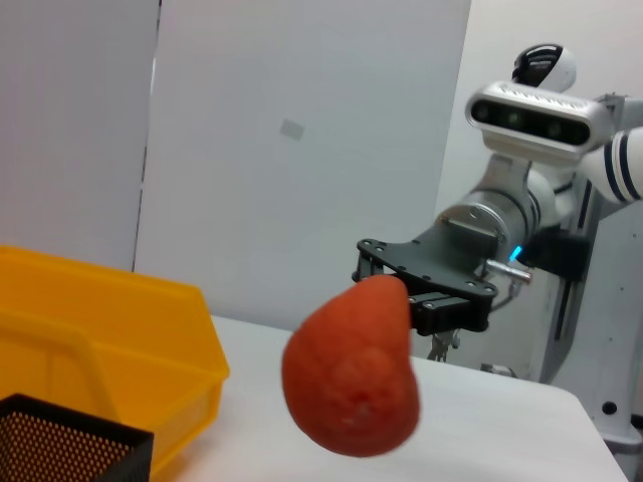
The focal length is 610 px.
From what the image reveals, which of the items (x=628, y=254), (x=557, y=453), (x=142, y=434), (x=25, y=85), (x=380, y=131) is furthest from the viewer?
(x=628, y=254)

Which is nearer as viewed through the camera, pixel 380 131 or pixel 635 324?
pixel 380 131

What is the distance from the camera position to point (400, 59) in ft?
2.595

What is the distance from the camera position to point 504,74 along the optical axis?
232.7cm

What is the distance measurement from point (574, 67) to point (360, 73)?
1.405 meters

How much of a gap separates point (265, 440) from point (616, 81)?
227.7 centimetres

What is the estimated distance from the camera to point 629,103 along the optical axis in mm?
1838

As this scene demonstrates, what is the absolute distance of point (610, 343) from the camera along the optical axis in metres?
2.022

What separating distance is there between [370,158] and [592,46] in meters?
1.877

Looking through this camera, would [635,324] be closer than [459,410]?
No

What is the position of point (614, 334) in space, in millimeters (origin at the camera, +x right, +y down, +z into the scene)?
(977, 299, 2016)

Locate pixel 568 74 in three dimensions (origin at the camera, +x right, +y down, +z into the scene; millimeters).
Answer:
(795, -531, 1940)

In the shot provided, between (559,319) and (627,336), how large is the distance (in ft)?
0.709

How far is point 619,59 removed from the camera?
229.8 cm

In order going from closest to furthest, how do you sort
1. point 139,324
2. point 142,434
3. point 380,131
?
point 142,434
point 139,324
point 380,131

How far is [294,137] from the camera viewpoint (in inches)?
32.25

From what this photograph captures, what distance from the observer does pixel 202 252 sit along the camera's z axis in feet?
2.804

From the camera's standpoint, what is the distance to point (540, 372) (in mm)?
2103

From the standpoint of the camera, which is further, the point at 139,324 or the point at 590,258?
the point at 590,258

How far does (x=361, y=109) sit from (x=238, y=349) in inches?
13.69

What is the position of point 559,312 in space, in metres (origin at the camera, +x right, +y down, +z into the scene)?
(0.808, 0.230, 2.041)

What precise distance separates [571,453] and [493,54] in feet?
6.610

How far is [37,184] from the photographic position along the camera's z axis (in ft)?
2.250
